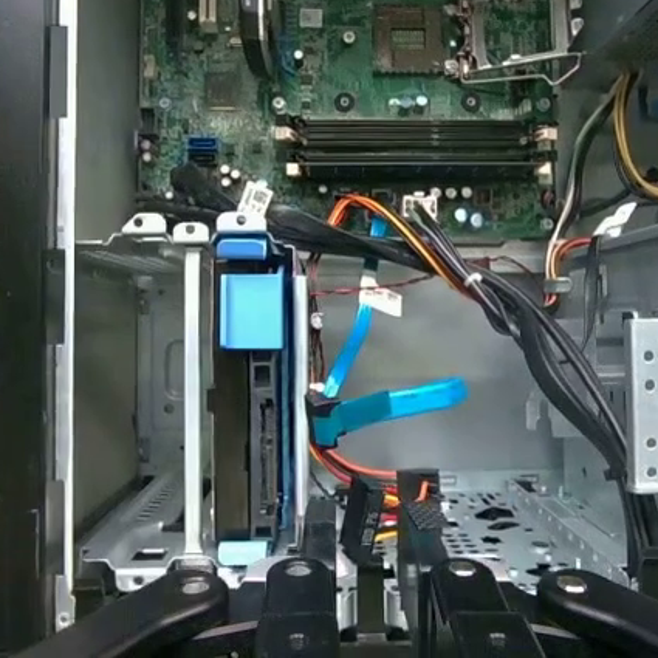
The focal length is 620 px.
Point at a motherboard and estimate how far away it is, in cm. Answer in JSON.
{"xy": [322, 50], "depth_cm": 36.2}
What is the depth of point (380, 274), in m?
0.319
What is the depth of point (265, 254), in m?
0.217
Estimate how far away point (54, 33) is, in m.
0.205
